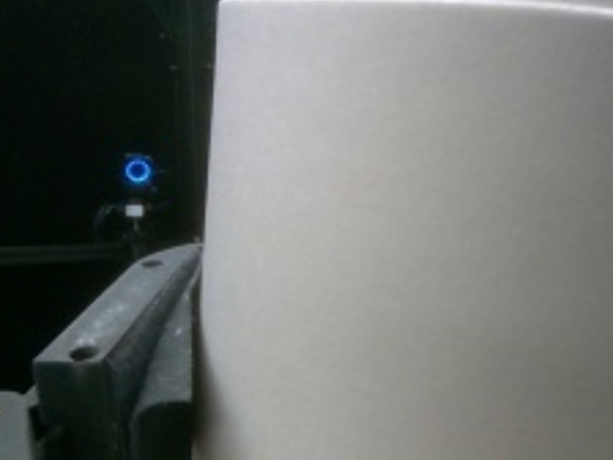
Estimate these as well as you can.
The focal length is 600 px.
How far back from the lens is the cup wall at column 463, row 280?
5.8cm.

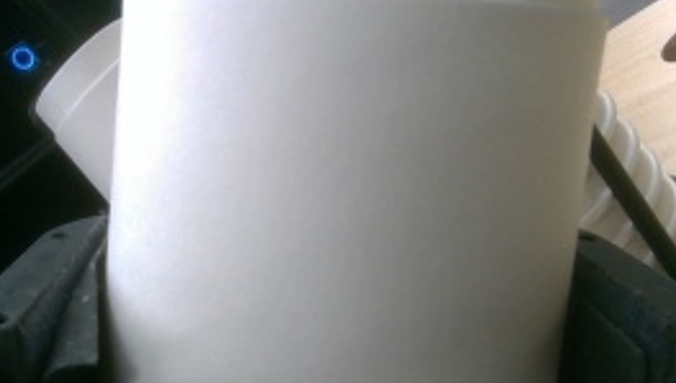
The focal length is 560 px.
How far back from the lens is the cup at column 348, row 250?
6.1cm.

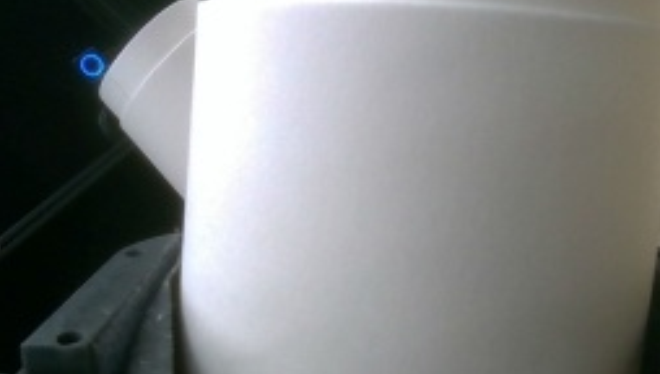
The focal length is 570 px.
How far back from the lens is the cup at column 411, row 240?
6.0cm.

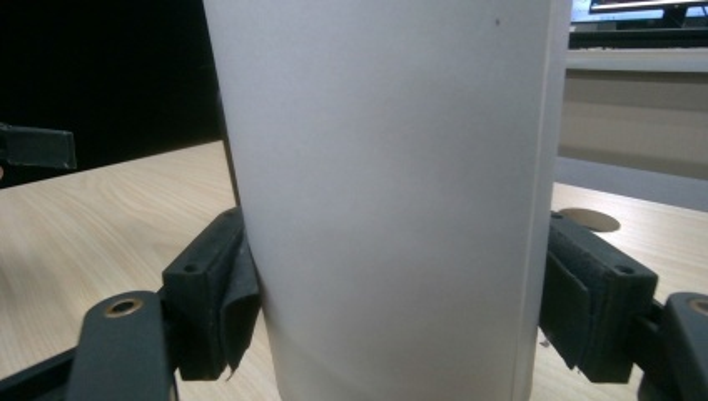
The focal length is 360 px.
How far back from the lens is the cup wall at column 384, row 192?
4.9cm.

